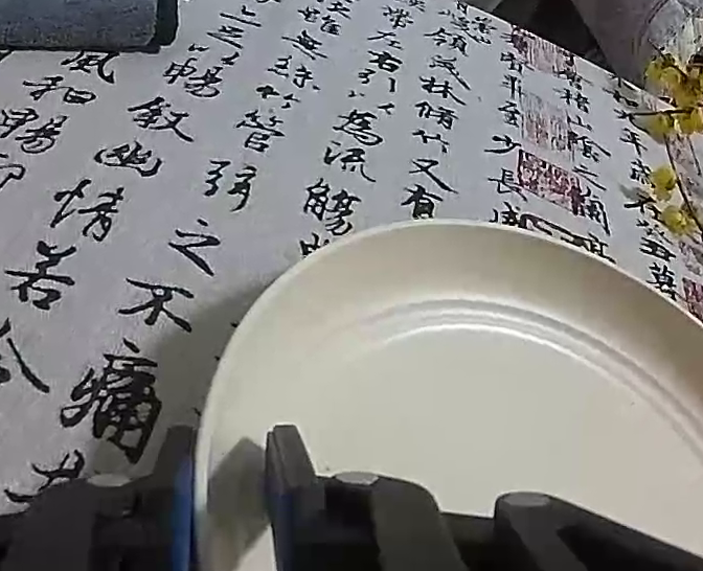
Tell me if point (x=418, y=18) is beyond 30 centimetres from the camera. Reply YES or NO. YES
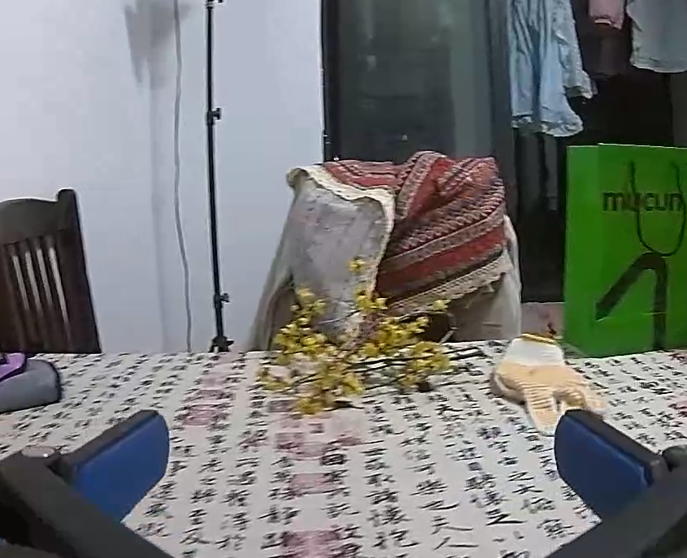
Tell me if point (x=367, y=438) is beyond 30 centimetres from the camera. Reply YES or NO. YES
